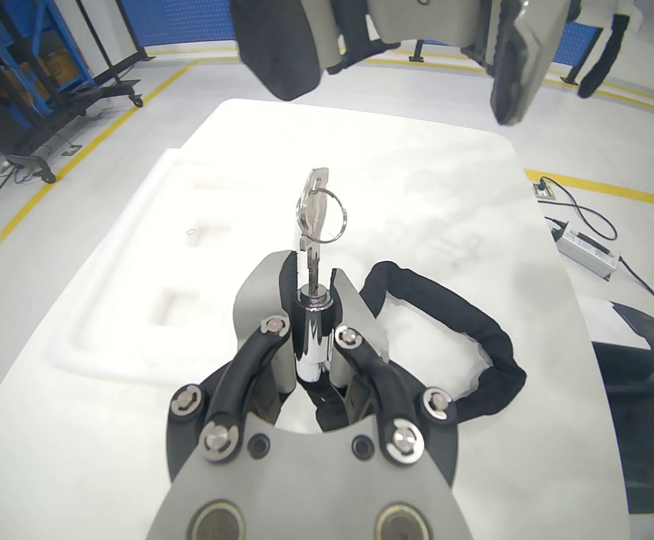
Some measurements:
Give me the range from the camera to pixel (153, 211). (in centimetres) 29.1
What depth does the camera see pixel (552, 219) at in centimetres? 111.3
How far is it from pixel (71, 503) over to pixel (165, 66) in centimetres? 355.0
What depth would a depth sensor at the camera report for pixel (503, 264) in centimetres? 29.8
